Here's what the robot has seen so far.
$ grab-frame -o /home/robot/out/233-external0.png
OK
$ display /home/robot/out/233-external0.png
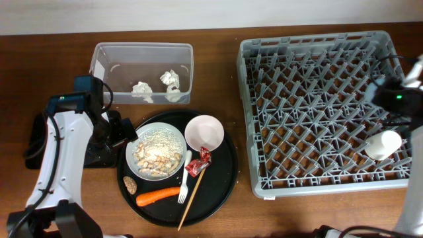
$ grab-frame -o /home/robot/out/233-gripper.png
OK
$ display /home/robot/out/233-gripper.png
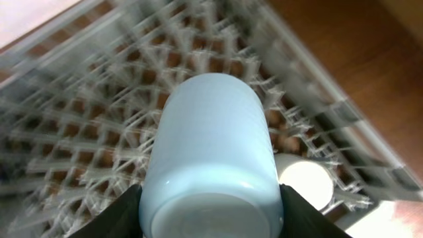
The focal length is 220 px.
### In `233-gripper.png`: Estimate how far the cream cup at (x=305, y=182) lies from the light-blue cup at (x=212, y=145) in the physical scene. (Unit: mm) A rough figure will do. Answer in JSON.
{"result_mm": 219}

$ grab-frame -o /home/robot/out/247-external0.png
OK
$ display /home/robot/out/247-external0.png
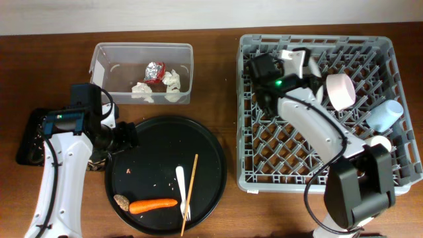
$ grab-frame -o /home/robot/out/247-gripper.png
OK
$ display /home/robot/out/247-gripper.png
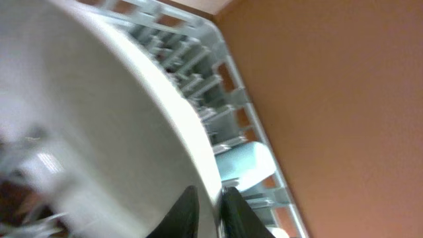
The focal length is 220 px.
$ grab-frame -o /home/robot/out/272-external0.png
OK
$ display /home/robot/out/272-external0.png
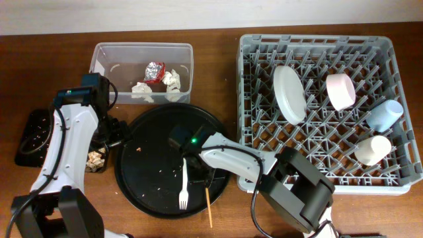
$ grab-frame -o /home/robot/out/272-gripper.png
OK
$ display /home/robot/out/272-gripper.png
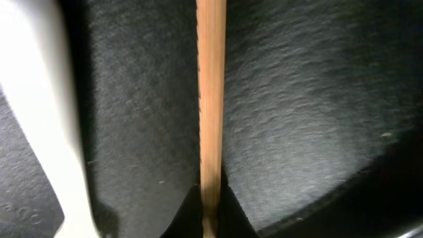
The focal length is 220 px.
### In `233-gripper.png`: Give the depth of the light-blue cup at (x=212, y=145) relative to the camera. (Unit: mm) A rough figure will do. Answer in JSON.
{"result_mm": 81}

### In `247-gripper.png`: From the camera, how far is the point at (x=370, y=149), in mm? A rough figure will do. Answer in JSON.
{"result_mm": 519}

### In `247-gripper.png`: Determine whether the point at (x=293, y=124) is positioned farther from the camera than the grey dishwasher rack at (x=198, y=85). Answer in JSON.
{"result": true}

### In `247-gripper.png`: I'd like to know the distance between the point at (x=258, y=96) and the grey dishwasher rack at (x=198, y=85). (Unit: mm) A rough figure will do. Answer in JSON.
{"result_mm": 288}

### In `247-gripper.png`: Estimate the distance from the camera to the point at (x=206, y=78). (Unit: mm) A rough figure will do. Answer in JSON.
{"result_mm": 433}

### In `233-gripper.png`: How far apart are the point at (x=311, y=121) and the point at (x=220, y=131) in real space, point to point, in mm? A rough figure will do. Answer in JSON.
{"result_mm": 298}

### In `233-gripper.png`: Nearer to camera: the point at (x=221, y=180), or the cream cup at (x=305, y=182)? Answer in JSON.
{"result": "point at (x=221, y=180)"}

